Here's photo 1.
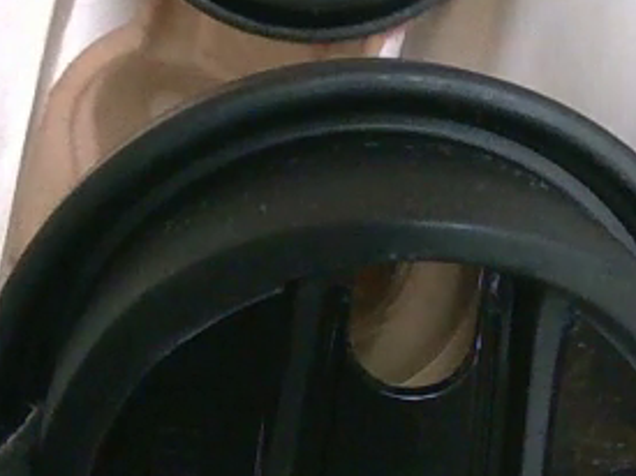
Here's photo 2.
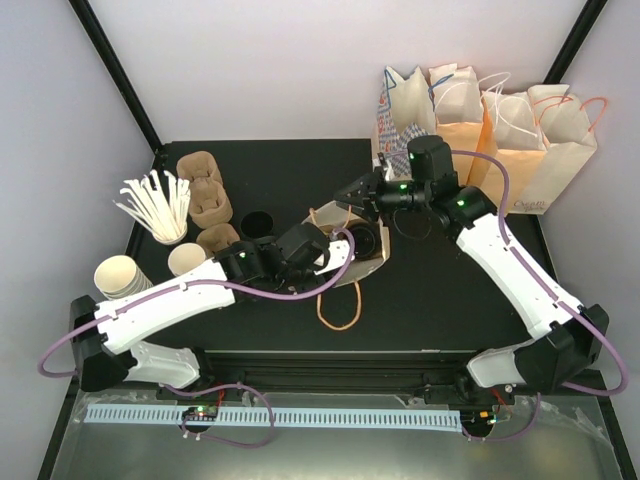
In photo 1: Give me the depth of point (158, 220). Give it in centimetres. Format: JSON {"value_cm": 9.1}
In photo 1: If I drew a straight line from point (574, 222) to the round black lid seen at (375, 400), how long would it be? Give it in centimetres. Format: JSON {"value_cm": 2.6}
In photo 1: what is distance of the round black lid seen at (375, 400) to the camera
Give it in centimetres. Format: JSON {"value_cm": 9.0}
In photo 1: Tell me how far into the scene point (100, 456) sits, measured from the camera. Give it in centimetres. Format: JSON {"value_cm": 8.6}
